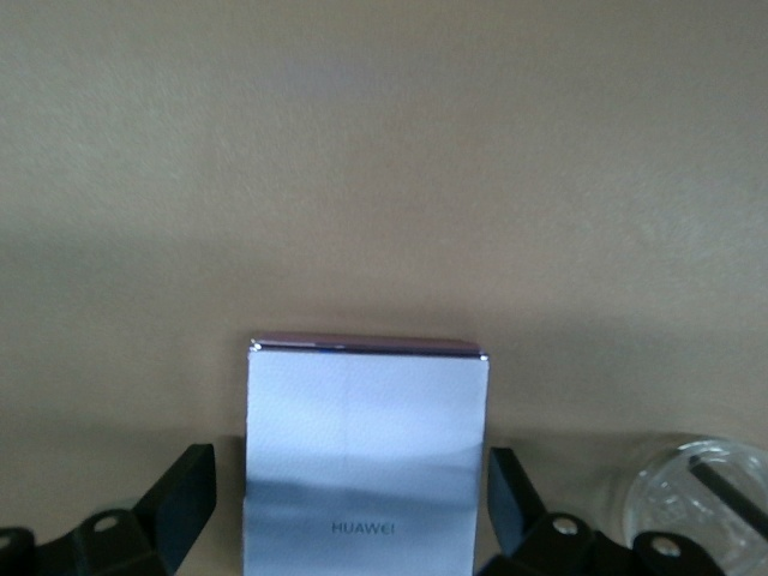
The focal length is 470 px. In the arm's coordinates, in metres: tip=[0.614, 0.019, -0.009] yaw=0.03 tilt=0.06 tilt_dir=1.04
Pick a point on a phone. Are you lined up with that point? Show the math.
Phone: at (366, 445)
Spot straight below the gripper: (356, 458)
Offset right in the image ≈ 0.004 m
Offset up in the image ≈ 0.011 m
Image right, in the arm's axes = (cos(yaw), sin(yaw)) = (cos(0.03), sin(0.03)) = (1.000, 0.030)
Image up, in the arm's axes = (-sin(yaw), cos(yaw)) = (-0.030, 1.000)
Move = offset right · image right + offset up · image up = 0.004 · (1.000, 0.030) + 0.011 · (-0.030, 1.000) = (0.004, 0.011) m
New position = tip + move = (0.614, 0.019) + (0.004, 0.011) = (0.618, 0.030) m
Length of the move = √(0.004² + 0.011²) = 0.012 m
Lined up (within 0.02 m)? 0.012 < 0.02, so yes
